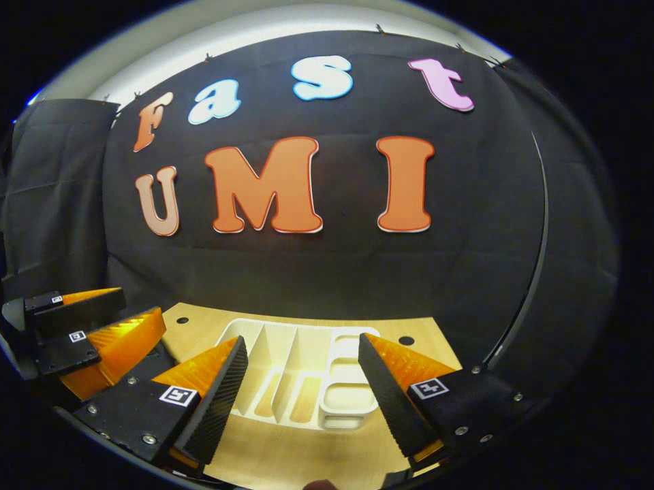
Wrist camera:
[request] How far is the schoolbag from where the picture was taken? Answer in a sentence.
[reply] I can't find the schoolbag in this picture.
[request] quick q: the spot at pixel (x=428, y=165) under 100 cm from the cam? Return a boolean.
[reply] True
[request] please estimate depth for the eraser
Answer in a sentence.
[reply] I don't see an eraser.
